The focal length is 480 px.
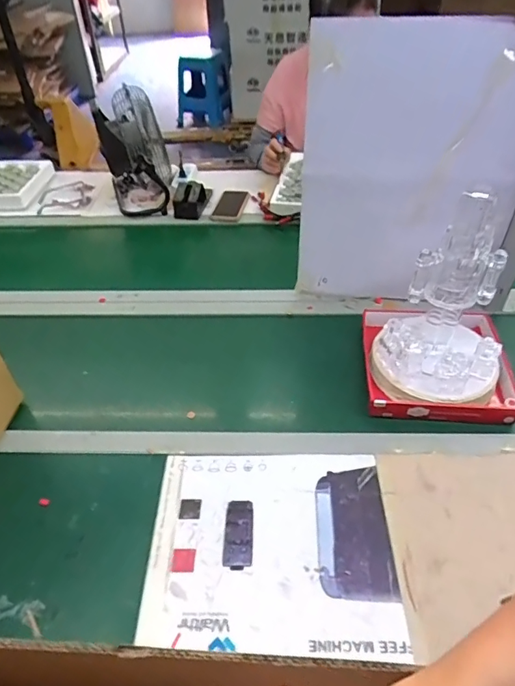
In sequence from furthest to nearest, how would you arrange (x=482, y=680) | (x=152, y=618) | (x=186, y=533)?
1. (x=186, y=533)
2. (x=152, y=618)
3. (x=482, y=680)

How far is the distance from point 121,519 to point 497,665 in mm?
518

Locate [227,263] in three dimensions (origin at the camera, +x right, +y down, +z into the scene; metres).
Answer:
(-0.079, -0.208, 1.255)

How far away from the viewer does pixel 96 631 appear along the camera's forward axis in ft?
1.889

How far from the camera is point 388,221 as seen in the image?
0.859 m

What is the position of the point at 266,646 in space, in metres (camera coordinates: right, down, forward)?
(0.011, 0.354, 0.561)

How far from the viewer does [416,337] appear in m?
0.764

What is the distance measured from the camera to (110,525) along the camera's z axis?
669 millimetres

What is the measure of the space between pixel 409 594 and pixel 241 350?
582mm

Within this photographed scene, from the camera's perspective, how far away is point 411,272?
3.055ft

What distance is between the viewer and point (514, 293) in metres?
0.986

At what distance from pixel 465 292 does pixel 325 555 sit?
0.433 metres

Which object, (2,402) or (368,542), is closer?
(368,542)

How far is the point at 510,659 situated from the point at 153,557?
47.5cm

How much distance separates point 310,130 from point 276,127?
0.456m

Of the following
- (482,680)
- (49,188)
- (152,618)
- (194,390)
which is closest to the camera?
(482,680)

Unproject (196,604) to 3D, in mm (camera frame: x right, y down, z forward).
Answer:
(-75, 323, 595)

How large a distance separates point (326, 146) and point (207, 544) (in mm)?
942

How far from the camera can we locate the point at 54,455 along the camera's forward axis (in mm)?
762

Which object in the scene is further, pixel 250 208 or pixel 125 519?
pixel 250 208

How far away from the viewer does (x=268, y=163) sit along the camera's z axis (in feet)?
4.478

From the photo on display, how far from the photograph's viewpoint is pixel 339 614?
582 mm
